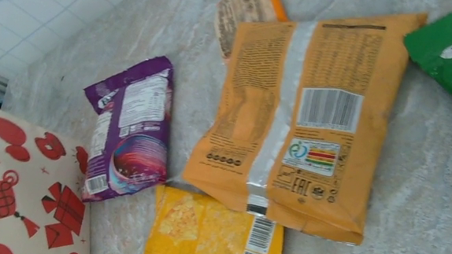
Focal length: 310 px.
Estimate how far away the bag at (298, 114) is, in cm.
24.1
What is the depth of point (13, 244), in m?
0.284
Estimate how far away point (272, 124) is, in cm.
24.4
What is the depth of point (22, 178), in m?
0.307
